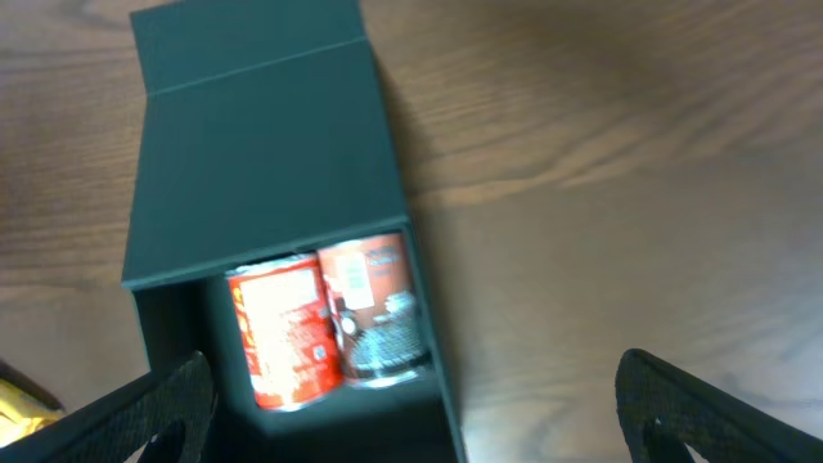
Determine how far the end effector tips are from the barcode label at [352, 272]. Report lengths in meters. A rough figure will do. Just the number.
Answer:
0.19
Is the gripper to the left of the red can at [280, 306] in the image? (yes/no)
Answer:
no
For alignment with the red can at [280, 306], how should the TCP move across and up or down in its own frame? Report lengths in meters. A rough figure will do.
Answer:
left by 0.09, then down by 0.10
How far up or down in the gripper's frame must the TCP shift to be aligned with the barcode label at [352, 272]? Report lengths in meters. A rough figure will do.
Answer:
down by 0.07
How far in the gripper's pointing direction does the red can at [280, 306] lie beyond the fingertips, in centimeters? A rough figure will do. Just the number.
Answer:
17
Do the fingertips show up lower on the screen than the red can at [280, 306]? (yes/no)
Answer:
yes
